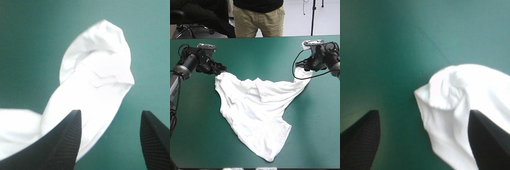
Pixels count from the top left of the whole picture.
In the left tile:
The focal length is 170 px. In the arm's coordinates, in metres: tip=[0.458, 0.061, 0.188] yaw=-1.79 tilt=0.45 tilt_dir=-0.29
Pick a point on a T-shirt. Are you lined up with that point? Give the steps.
T-shirt: at (98, 71)
Spot straight below the gripper: (107, 109)
Offset right in the image ≈ -0.011 m
Offset up in the image ≈ 0.047 m
Image right, in the arm's axes = (cos(yaw), sin(yaw)) = (cos(-1.79), sin(-1.79)) = (-0.217, -0.976)
Image up, in the arm's axes = (-sin(yaw), cos(yaw)) = (0.976, -0.217)
Move = offset right · image right + offset up · image up = -0.011 · (-0.217, -0.976) + 0.047 · (0.976, -0.217) = (0.048, 0.001) m
Goal = tip + move = (0.458, 0.061) + (0.048, 0.001) = (0.506, 0.062) m
Distance to move = √(0.048² + 0.001²) = 0.048 m
Lined up (within 0.02 m)? 0.048 ≥ 0.02, so no
